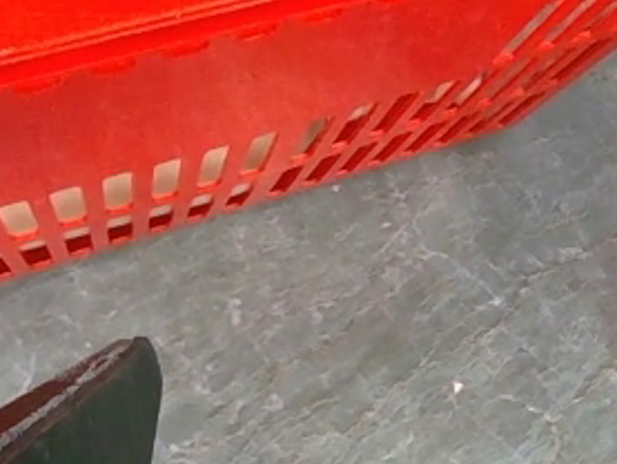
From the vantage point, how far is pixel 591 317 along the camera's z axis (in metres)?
0.406

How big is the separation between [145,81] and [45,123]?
0.97 inches

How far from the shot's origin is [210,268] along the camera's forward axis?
390 mm

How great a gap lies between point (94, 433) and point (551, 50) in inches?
9.20

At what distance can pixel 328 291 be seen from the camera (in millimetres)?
394

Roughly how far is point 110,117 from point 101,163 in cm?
3.6

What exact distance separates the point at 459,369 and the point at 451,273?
41mm

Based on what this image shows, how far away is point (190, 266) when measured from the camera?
1.277 ft

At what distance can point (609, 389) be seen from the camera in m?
0.397

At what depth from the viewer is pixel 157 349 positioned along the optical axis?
1.241 ft

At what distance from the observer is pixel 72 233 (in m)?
0.334

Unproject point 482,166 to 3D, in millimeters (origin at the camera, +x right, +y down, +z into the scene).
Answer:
(78, -29, 421)

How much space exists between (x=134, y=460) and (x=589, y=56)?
250mm

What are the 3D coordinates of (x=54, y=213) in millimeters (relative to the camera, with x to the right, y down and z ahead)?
(-75, -6, 301)

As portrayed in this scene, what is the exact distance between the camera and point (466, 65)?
0.956ft

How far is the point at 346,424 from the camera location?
379mm

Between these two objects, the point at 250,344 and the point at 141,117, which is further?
the point at 250,344

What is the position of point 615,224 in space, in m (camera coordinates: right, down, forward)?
(0.139, -0.004, 0.422)

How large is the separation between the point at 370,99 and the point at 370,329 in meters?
0.127
